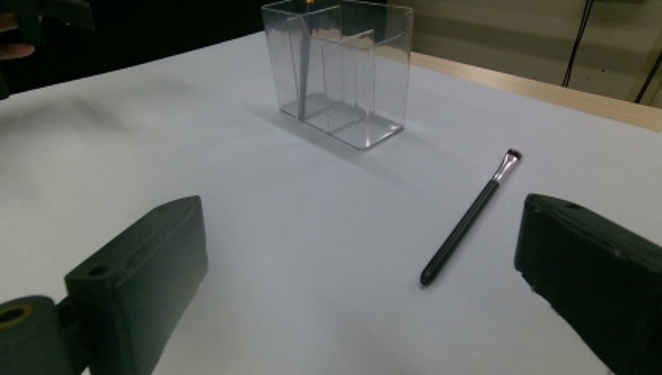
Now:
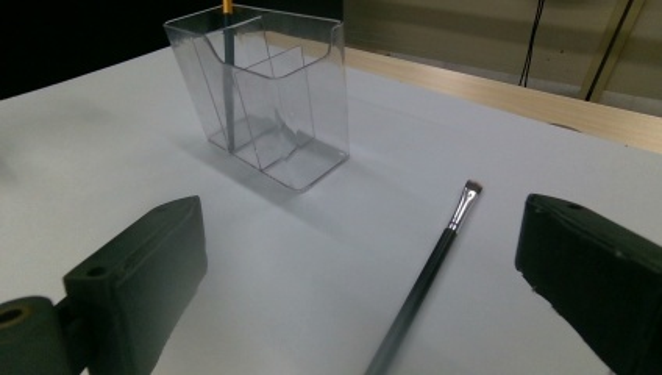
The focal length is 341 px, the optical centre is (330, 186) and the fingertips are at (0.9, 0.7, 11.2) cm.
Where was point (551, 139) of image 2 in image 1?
[587, 125]
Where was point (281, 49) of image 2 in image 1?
[357, 32]
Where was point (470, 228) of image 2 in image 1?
[508, 188]
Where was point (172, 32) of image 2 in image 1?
[268, 13]
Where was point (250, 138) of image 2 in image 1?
[323, 105]
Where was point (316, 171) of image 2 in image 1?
[377, 136]
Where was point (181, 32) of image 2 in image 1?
[278, 12]
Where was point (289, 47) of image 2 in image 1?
[364, 30]
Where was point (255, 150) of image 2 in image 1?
[326, 117]
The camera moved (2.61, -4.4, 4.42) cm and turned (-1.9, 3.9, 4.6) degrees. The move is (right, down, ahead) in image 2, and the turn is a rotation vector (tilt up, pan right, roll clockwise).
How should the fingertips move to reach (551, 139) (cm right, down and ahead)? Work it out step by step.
Match in image 1: (587, 125)
Lens distortion: small
Without the rotation = (587, 125) rotated by (1.9, -3.9, -4.6) degrees = (548, 98)
Shift in y = 98 − 139 = -41 px
Pixels from centre = 98 − 186 = -88 px
Depth = (focal length × move down − pixels from centre × move ahead) ÷ shift = (341 × (-4.4) − (-88) × 4.42) ÷ (-41) = (-1500.4 − (-388.96)) ÷ (-41) = -1111.44 ÷ (-41) = 27.1 cm
Right of the camera ≈ 17.8 cm
Down from the camera ≈ -3.8 cm
Offset = (right, down, depth) − fingertips = (17.8, -3.8, 27.1) − (0.9, 0.7, 11.2) = (16.9, -4.5, 15.9) cm
Would the fingertips close on that exact spot? no
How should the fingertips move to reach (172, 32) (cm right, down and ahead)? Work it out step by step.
Match in image 1: (268, 13)
Lens distortion: small
Without the rotation = (268, 13) rotated by (1.9, -3.9, -4.6) degrees = (228, 2)
Shift in x = 228 − 172 = 56 px
Pixels from centre = 228 − 330 = -102 px
Depth = (focal length × move right − pixels from centre × move ahead) ÷ shift = (341 × 2.61 − (-102) × 4.42) ÷ 56 = (890.01 − (-450.84)) ÷ 56 = 1340.85 ÷ 56 = 23.9 cm
Right of the camera ≈ -11.2 cm
Down from the camera ≈ -11.0 cm
Offset = (right, down, depth) − fingertips = (-11.2, -11.0, 23.9) − (0.9, 0.7, 11.2) = (-12.1, -11.7, 12.7) cm
Would the fingertips close on that exact spot? no
